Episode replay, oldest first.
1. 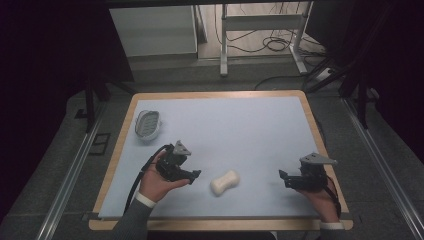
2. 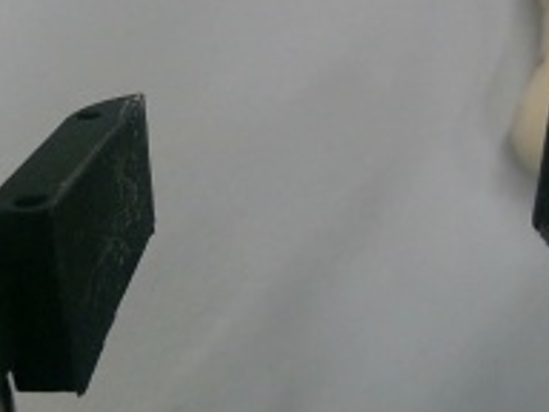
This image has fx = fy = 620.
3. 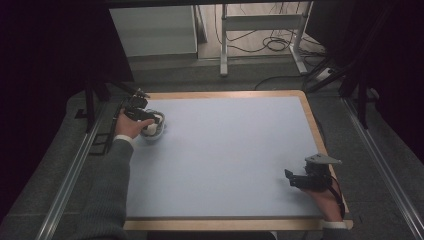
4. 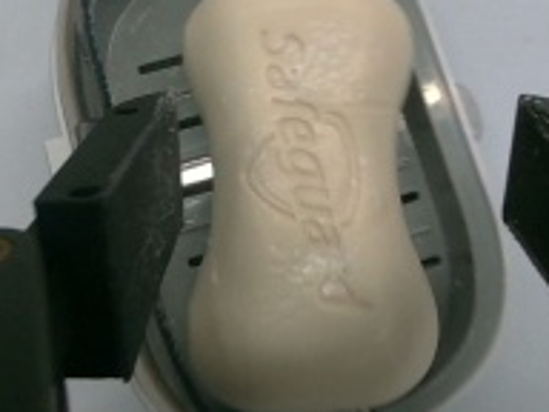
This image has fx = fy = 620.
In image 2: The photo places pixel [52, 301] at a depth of 7.8 centimetres.
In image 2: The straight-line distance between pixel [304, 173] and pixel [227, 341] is 5.5 centimetres.
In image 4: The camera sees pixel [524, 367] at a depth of 17.6 centimetres.
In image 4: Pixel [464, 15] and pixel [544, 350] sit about 10.1 centimetres from each other.
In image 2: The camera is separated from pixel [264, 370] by 17.8 centimetres.
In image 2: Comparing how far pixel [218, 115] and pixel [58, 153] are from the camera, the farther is pixel [218, 115].
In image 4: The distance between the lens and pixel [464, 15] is 18.4 centimetres.
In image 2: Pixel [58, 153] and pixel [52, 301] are 2.1 centimetres apart.
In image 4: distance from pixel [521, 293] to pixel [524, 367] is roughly 2.1 centimetres
